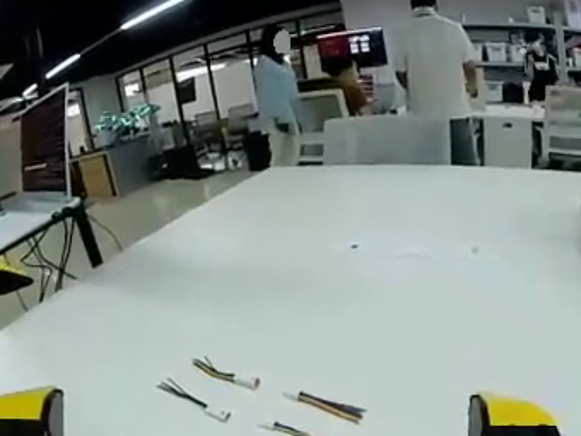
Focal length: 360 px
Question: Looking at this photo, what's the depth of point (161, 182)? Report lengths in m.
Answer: around 5.02 m

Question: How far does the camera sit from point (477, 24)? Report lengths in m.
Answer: around 4.61 m

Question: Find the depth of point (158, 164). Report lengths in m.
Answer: around 5.13 m

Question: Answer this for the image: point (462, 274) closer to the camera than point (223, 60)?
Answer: yes

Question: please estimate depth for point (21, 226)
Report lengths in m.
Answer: around 0.56 m

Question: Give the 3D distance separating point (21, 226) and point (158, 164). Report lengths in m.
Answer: around 4.86 m

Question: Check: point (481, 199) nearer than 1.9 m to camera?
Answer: yes

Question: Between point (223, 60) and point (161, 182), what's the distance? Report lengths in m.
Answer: around 2.29 m

